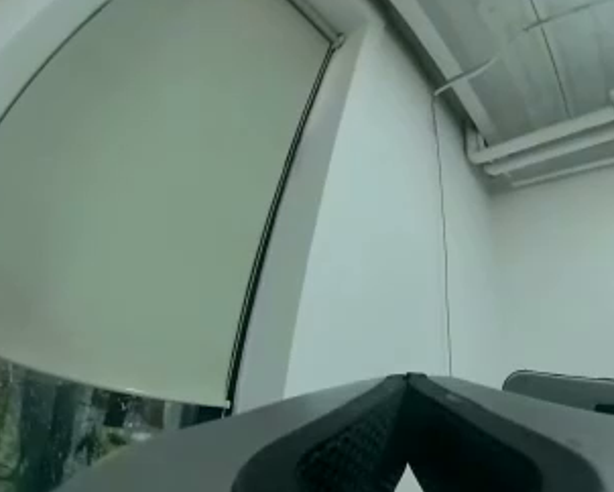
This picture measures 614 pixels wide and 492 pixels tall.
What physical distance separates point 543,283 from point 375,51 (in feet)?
4.987

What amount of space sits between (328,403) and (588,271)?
1.883m

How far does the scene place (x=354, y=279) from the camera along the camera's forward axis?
0.831 metres

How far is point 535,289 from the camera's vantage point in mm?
1419

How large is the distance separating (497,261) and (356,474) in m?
1.960

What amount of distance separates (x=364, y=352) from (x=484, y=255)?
1.121 metres

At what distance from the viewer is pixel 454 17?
3.890 feet

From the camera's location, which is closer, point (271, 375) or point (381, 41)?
point (271, 375)

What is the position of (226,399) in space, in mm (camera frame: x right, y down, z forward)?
(-213, 380, 752)

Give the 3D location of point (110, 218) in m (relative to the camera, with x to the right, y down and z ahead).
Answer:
(-0.433, -0.055, 0.659)

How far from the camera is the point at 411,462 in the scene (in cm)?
9.6

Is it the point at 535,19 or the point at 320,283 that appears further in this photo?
the point at 535,19

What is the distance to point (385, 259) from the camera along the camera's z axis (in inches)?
36.63

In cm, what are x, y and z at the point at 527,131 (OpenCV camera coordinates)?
(144.7, -79.1, 162.4)

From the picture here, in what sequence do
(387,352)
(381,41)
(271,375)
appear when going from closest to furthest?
(271,375)
(387,352)
(381,41)

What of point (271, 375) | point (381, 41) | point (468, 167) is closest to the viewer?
point (271, 375)

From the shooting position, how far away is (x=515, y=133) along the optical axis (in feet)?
5.355

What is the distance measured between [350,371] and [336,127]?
0.703m

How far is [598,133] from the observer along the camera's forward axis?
1.115 m

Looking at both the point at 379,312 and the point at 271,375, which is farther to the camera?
the point at 379,312

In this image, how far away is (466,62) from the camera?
132.4 centimetres

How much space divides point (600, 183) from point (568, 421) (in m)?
2.115

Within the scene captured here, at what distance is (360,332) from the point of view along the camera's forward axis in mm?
807
